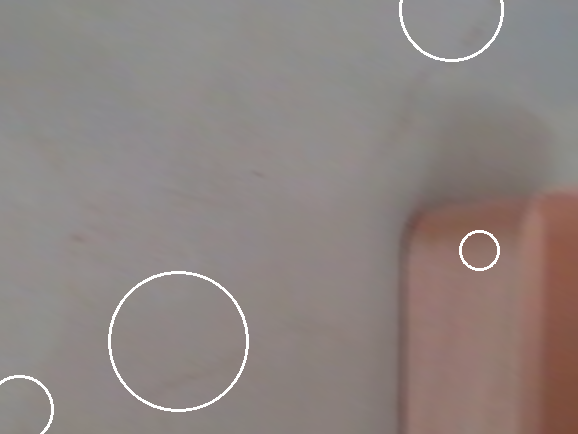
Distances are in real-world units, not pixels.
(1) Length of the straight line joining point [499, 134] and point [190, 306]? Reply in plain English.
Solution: That's roughly 18.4 centimeters.
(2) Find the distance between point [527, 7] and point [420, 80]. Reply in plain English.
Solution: roughly 9.5 centimeters
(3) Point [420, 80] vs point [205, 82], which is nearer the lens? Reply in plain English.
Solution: It's point [205, 82].
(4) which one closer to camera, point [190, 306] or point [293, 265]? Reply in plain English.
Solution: Point [190, 306], it seems.
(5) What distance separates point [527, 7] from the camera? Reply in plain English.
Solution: Depth: 37.1 centimeters.
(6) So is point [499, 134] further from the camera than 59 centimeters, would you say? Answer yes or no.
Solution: No
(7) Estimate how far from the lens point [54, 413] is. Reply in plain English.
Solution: Roughly 17.9 centimeters.
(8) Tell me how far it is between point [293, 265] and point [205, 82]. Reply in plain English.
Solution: I'd say 6.0 centimeters.
